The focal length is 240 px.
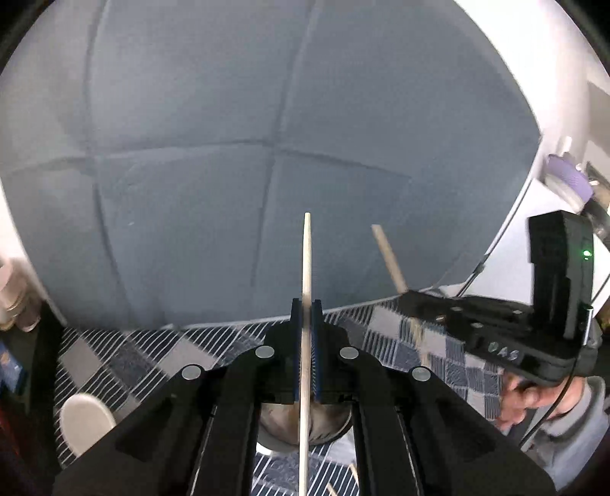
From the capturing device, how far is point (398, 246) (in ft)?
1.336

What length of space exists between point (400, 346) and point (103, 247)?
56.4 centimetres

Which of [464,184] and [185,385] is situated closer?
[185,385]

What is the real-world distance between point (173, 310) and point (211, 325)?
82 millimetres

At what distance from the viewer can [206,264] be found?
28.8 cm

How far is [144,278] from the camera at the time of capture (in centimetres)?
26.4

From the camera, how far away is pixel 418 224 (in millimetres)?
385

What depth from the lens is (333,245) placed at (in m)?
0.344

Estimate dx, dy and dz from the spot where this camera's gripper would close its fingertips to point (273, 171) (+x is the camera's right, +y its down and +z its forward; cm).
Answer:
(-3.1, -11.5, 10.6)

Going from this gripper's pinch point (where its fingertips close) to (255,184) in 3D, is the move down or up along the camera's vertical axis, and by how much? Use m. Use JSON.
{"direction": "up", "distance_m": 0.102}

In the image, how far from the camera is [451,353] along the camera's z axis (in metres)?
0.462

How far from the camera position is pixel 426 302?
15.6cm

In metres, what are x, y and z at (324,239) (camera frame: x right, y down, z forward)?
(0.029, -0.013, 0.328)

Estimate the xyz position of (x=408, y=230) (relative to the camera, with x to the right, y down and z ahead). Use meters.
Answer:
(0.185, -0.032, 0.385)

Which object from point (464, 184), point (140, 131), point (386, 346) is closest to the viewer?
point (140, 131)

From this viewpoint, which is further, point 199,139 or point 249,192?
point 249,192

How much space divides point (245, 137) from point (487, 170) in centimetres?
47.8

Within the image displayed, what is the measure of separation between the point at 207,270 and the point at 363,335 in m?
0.337

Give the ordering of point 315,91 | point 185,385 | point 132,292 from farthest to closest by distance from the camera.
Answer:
point 132,292
point 315,91
point 185,385

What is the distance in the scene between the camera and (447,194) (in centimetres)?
36.0

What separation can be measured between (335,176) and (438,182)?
20.0 centimetres

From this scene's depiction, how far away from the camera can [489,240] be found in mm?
603

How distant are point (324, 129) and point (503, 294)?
0.937 metres

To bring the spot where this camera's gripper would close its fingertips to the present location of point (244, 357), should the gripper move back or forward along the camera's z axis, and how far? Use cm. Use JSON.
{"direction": "back", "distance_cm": 5.4}

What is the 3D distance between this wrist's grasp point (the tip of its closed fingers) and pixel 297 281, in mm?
243

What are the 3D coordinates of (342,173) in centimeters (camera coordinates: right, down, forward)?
(4.5, -8.9, 26.5)

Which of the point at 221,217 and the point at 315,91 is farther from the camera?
the point at 221,217
